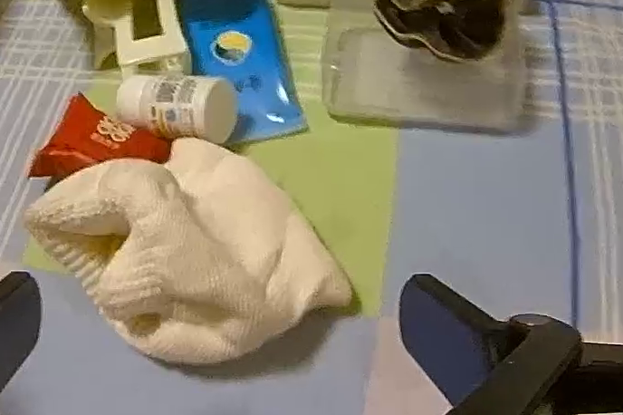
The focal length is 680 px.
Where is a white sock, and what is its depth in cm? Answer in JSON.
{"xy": [212, 265], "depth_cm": 20.9}
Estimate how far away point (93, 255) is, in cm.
24.3
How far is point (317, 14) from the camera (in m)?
0.334
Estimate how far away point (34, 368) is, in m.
0.249
